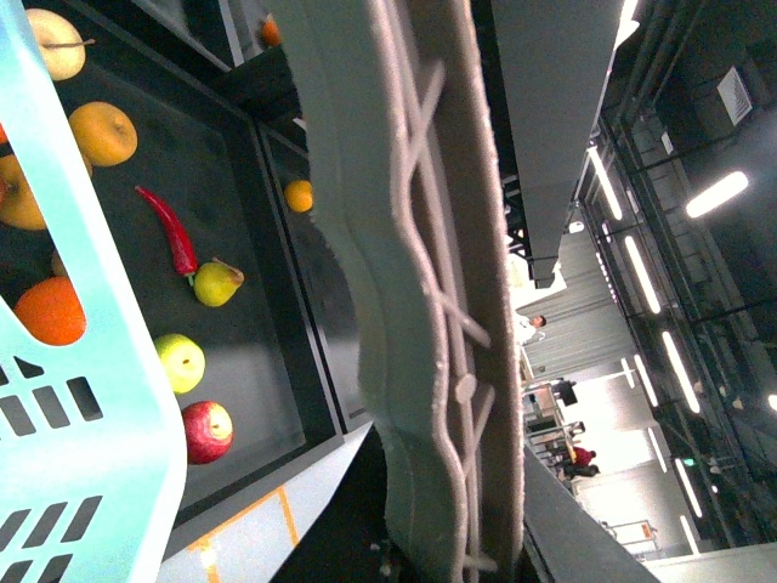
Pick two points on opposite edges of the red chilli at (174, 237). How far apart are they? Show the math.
Actual size ~ 13.7 cm
Opposite edges: (151, 192), (193, 274)
Size in pixels = sqrt((193 - 151)**2 + (274 - 192)**2) = 92 px
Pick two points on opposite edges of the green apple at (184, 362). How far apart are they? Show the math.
Actual size ~ 7.3 cm
Opposite edges: (173, 334), (194, 387)
Size in pixels = sqrt((194 - 173)**2 + (387 - 334)**2) = 57 px
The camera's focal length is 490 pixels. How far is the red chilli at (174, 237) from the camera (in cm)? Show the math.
Distance = focal length * actual size / size in pixels = 490 * 13.7 / 92 = 73.0 cm
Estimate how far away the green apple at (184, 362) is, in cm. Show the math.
Distance = focal length * actual size / size in pixels = 490 * 7.3 / 57 = 62.8 cm
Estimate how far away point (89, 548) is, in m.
0.196
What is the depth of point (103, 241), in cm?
20.4
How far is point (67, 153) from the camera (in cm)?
19.3
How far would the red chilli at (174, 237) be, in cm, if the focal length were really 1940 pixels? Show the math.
Distance = focal length * actual size / size in pixels = 1940 * 13.7 / 92 = 288.9 cm
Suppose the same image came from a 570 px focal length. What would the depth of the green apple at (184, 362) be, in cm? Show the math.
Distance = focal length * actual size / size in pixels = 570 * 7.3 / 57 = 73.0 cm
